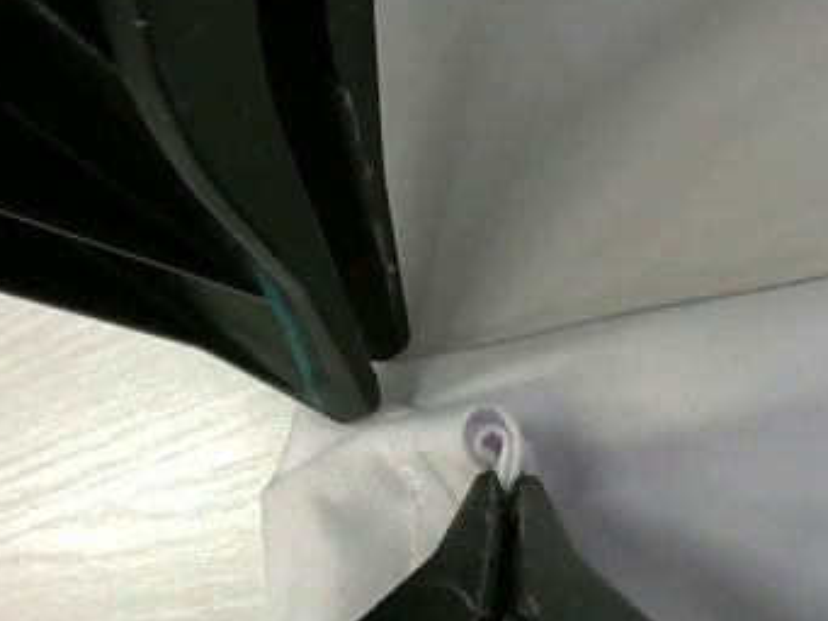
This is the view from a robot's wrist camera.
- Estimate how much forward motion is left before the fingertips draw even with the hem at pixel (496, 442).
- 0.011 m
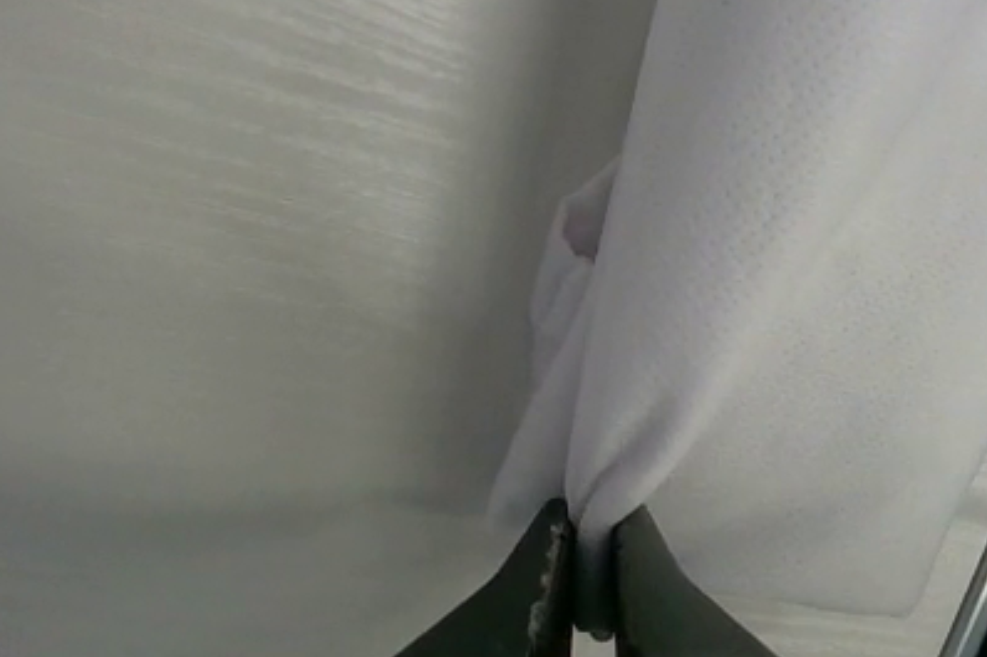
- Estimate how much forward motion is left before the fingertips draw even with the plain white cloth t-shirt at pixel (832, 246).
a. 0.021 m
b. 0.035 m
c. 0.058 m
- b. 0.035 m
